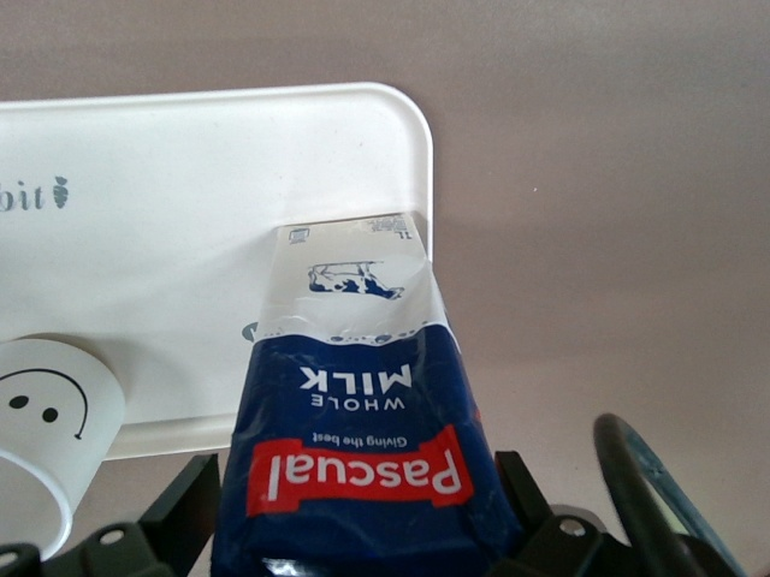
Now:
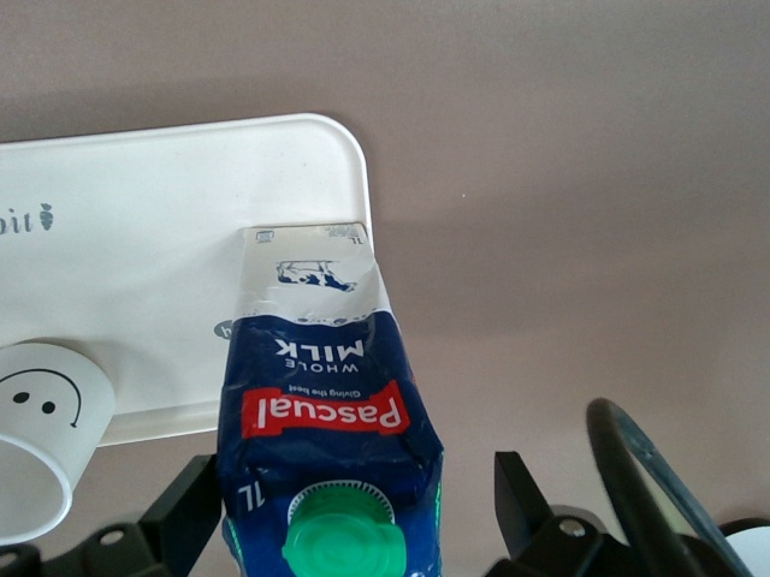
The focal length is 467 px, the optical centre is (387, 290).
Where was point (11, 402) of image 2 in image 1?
[7, 407]
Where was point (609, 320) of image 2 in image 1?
[683, 339]
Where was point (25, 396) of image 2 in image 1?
[24, 400]
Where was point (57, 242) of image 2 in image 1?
[70, 223]
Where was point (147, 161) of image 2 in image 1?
[180, 132]
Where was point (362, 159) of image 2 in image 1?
[429, 140]
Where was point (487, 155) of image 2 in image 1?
[568, 144]
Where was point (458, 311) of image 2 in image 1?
[518, 323]
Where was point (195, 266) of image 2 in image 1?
[226, 257]
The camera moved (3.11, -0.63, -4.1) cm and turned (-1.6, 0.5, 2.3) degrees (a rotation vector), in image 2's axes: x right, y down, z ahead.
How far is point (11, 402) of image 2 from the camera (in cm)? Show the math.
Match in image 1: (7, 407)
Lens distortion: small
Without the rotation = (7, 407) rotated by (1.6, -0.5, -2.3) degrees = (8, 409)
Parallax in y = 409 - 402 = 7 px, too small to triangulate
Depth ≈ 26.4 cm
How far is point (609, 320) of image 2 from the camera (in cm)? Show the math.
Match in image 1: (683, 339)
Lens distortion: small
Without the rotation = (683, 339) rotated by (1.6, -0.5, -2.3) degrees = (678, 314)
Parallax in x = 678 - 609 = 69 px
Pixels from centre = 678 - 387 = 291 px
Depth = (focal length × move right - pixels from centre × move ahead) / parallax = (467 × 3.11 - 291 × (-4.1)) / 69 = (1452.37 - (-1193.1)) / 69 = 2645.47 / 69 = 38.3 cm
